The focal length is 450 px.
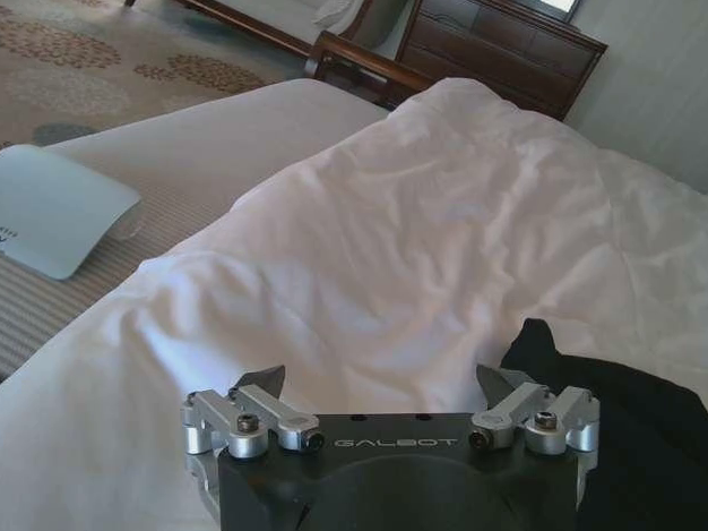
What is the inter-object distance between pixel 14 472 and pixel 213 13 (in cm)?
363.3

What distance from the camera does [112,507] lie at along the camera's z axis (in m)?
0.205

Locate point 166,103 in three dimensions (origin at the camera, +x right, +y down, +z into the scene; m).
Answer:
(-0.849, -0.733, 2.035)

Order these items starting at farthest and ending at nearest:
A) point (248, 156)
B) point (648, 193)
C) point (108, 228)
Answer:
point (648, 193) > point (248, 156) > point (108, 228)

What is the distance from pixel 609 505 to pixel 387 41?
325.6 cm

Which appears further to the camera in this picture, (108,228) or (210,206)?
(210,206)

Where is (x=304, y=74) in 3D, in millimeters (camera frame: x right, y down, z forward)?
(-177, -687, 1613)

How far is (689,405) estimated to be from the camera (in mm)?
384

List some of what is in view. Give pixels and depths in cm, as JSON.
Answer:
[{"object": "bench", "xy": [164, 144], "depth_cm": 86.5}, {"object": "T-shirt", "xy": [635, 438], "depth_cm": 33.5}]

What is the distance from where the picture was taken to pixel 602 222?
30.66 inches

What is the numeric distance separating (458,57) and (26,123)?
230.0 cm

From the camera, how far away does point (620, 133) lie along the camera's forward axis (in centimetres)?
306.5

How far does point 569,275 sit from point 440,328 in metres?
0.266

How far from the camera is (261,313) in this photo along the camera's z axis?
0.323 meters

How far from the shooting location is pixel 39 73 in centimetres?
184.9

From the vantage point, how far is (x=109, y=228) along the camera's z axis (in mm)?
551

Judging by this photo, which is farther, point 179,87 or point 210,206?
point 179,87

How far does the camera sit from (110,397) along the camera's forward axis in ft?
0.775
